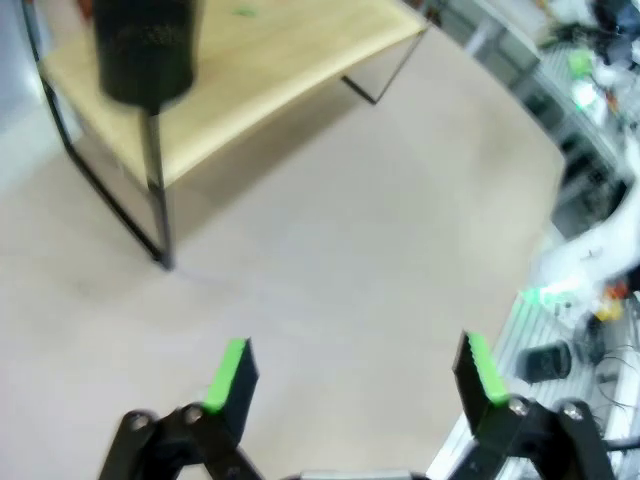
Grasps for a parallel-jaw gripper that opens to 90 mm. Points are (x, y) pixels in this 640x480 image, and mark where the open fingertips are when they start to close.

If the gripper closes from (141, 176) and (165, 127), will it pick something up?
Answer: Yes

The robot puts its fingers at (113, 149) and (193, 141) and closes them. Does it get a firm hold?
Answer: Yes

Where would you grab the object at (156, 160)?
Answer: [[126, 158], [178, 145]]

